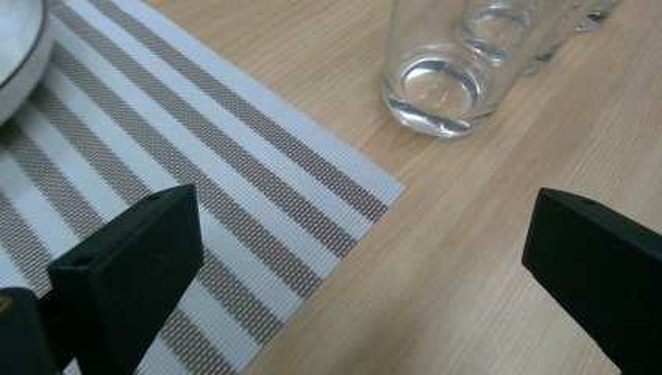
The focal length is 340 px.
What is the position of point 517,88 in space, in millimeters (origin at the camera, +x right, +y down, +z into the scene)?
(113, -60, 204)

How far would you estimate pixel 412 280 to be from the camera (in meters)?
0.142

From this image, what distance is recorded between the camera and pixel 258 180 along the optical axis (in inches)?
6.45

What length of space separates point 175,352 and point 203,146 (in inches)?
3.77

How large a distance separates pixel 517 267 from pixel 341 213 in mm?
80

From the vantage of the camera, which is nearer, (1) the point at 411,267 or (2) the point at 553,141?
(1) the point at 411,267

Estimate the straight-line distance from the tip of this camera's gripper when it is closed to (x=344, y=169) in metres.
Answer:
0.058

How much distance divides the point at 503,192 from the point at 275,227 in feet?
0.364

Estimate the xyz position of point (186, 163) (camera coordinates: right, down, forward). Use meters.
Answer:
(-0.071, -0.012, 0.167)

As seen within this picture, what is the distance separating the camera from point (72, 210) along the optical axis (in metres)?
0.152

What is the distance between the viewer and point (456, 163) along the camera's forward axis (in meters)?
0.173

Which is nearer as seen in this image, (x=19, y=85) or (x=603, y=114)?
(x=19, y=85)

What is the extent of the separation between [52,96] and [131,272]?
0.599 ft

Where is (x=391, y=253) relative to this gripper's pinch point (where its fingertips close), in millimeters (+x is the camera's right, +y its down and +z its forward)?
(16, 21, 34)

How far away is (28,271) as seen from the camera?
0.451 ft

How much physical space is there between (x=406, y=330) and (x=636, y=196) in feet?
0.452

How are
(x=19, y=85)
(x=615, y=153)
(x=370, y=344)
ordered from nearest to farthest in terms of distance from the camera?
(x=370, y=344) < (x=19, y=85) < (x=615, y=153)

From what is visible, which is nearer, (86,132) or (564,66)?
(86,132)

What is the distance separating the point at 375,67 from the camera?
20.9 centimetres

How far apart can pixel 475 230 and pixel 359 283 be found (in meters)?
0.060

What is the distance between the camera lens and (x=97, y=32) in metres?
0.216

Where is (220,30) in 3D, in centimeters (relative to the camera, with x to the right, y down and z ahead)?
(-7.3, -10.4, 22.2)

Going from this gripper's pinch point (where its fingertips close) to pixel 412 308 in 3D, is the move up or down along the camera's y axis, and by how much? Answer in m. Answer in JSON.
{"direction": "down", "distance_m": 0.041}

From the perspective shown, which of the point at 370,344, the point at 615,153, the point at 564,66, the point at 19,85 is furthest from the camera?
the point at 564,66

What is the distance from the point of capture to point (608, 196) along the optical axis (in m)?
0.167

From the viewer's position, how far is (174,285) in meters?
0.077

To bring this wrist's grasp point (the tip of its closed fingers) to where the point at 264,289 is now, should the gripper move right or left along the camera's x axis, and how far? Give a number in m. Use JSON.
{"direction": "left", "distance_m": 0.037}
